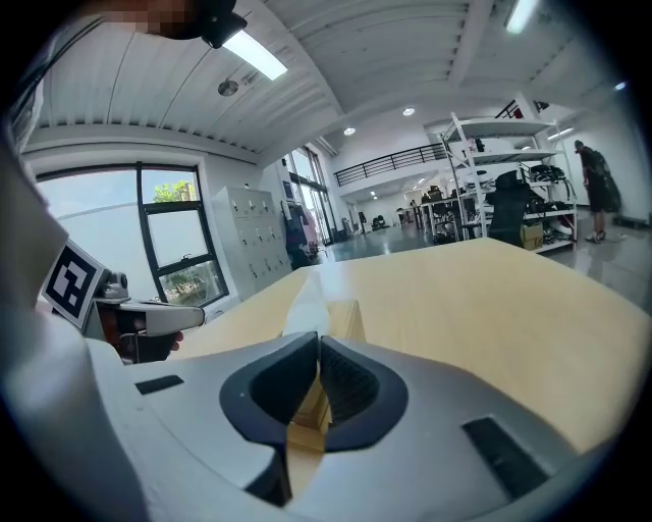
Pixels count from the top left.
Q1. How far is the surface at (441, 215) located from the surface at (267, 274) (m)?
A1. 4.07

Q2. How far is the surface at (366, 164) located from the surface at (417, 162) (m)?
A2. 1.40

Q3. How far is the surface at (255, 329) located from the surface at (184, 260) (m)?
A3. 2.10

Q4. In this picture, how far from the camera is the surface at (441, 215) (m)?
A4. 3.21

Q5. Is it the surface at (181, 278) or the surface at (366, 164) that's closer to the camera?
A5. surface at (181, 278)

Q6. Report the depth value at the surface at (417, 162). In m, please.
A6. 3.39

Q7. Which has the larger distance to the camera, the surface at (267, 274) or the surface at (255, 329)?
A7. surface at (267, 274)

